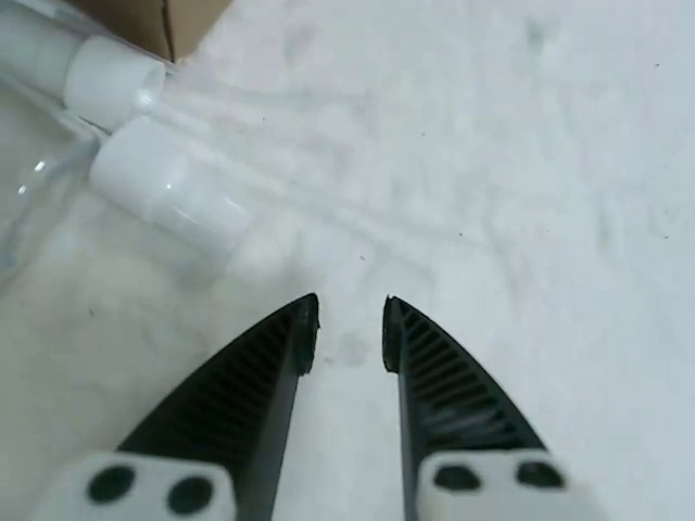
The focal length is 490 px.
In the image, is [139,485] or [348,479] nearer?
[139,485]

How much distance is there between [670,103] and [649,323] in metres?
0.090

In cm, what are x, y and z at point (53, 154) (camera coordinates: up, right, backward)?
(2.5, -7.2, -11.5)

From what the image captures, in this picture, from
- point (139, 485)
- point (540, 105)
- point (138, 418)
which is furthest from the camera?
point (540, 105)

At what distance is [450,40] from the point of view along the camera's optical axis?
17.4 cm

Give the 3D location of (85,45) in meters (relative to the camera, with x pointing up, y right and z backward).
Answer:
(0.054, -0.068, -0.123)

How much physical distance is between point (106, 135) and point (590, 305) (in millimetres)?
163

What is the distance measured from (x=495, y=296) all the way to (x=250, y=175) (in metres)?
0.089

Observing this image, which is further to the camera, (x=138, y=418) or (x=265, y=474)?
(x=138, y=418)

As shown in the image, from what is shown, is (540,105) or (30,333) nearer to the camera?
(30,333)

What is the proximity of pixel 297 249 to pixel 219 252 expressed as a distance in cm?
2.3

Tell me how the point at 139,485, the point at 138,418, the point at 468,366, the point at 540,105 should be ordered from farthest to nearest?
the point at 540,105
the point at 138,418
the point at 468,366
the point at 139,485

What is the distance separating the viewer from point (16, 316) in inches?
5.13

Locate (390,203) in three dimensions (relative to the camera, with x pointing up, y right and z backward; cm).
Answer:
(1.9, 1.0, -16.0)

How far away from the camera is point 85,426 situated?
0.430 ft

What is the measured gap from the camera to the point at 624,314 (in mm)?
177

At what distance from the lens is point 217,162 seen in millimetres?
147

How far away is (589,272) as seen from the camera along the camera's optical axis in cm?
17.6

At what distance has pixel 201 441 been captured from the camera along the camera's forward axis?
8.3cm

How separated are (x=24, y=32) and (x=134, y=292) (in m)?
0.071

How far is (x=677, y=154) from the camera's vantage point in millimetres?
195

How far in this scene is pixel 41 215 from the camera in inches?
5.03

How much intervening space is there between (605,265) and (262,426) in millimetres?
142
